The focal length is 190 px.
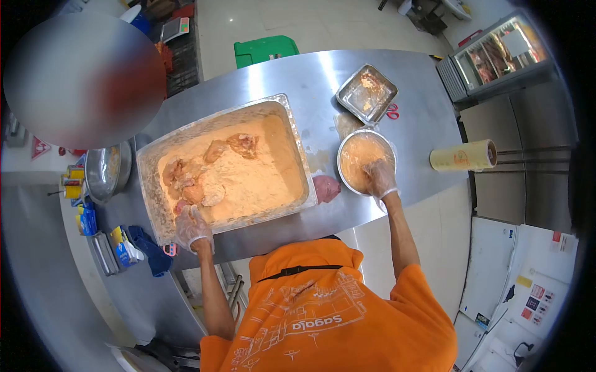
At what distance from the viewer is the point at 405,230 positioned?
0.449 m

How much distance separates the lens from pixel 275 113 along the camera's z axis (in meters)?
0.562

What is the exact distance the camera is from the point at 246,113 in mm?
521

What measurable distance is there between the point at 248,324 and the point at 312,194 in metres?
0.360

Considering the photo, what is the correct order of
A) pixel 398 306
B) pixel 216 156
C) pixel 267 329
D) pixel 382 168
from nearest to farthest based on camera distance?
pixel 398 306 → pixel 267 329 → pixel 382 168 → pixel 216 156

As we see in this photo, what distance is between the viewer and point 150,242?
60.4cm

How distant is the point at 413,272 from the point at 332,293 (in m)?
0.177

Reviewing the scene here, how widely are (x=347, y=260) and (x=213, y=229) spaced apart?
414mm

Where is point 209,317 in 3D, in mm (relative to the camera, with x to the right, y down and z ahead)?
(-209, 325, 371)

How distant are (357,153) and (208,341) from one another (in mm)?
667

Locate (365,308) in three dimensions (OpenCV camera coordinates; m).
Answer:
(0.127, 0.205, 0.264)

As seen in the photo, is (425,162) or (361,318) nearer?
(361,318)

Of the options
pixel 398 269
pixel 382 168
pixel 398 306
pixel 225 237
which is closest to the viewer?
pixel 398 306

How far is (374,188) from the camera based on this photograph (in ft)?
1.745

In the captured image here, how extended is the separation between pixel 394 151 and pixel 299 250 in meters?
0.464

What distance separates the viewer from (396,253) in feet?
1.447

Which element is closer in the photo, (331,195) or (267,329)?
(267,329)

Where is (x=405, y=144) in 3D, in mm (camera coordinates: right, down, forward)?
(472, -187, 674)

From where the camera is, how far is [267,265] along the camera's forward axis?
54.4cm

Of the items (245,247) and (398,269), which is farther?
(245,247)

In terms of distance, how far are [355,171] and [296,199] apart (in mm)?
212

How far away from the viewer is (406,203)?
0.700 meters

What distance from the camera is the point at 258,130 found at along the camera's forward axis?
615 millimetres
